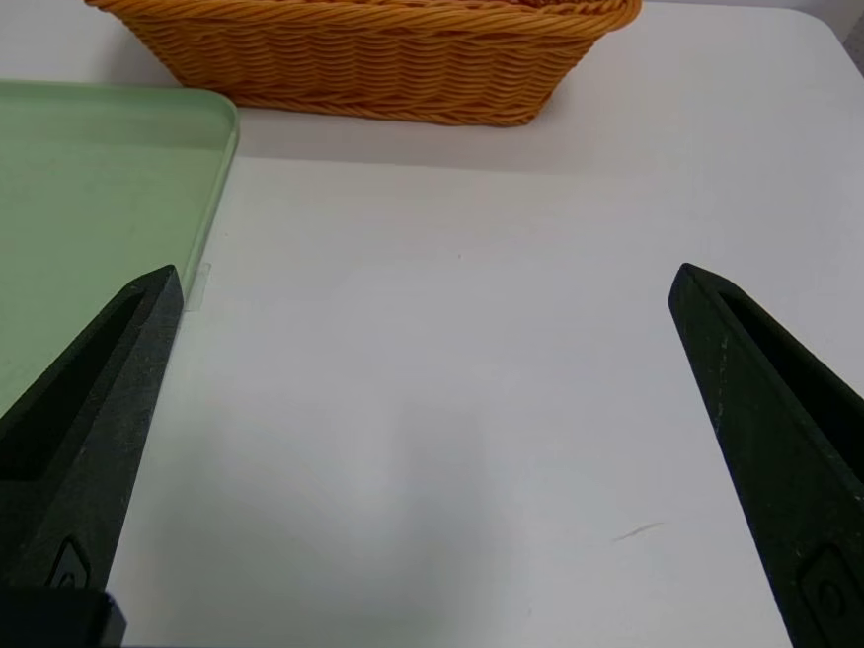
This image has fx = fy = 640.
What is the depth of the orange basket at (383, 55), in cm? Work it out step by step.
Physical size ≈ 24.3 cm
Edges: (140, 40), (595, 40)
Size in the image = 595 - 140 = 455 px
Depth = focal length * physical size / size in the image = 640 * 24.3 / 455 = 34.2 cm
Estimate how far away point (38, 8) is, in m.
0.484
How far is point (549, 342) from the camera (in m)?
0.298
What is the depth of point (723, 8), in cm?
49.6
